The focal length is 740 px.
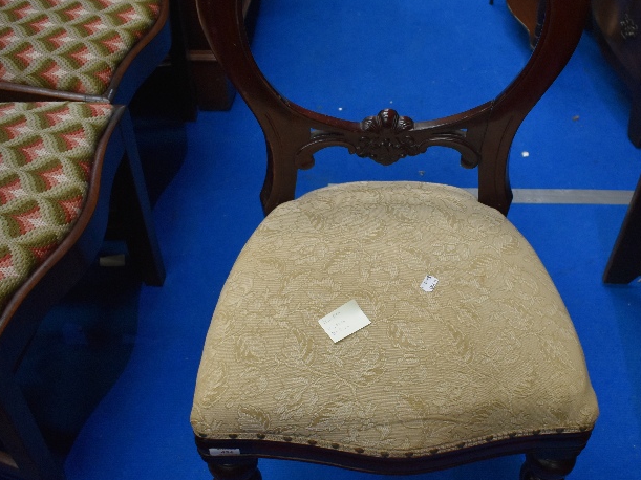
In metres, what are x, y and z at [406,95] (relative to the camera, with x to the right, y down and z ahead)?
(0.28, -0.47, 2.39)

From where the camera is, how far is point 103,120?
58.2 inches

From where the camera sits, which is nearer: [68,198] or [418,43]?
[68,198]

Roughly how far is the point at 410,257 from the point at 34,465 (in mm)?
751

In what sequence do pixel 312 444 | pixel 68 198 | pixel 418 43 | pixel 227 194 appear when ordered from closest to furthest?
pixel 312 444 → pixel 68 198 → pixel 227 194 → pixel 418 43

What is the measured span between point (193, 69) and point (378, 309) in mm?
1465

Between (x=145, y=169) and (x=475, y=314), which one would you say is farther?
(x=145, y=169)

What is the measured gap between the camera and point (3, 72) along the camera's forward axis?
5.28 ft

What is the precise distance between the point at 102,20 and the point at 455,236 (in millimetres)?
1005

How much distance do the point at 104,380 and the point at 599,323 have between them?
1.15 m

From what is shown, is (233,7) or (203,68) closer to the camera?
(233,7)

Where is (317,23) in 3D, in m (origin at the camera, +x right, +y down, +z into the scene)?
(-0.01, -0.80, 2.74)

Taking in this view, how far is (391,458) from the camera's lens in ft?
3.36

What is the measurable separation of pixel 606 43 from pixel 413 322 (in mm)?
1671

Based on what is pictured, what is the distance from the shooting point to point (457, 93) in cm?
239

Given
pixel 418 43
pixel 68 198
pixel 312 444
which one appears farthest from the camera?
pixel 418 43

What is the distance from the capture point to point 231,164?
7.19ft

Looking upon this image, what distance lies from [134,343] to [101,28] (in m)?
0.71

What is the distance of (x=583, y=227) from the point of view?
1.93 m

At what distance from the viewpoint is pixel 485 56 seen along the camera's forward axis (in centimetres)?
255

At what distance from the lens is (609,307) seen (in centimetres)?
175

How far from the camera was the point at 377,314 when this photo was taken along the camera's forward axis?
3.51ft

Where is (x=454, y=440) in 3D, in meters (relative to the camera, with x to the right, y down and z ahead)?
(0.19, 0.28, 1.01)
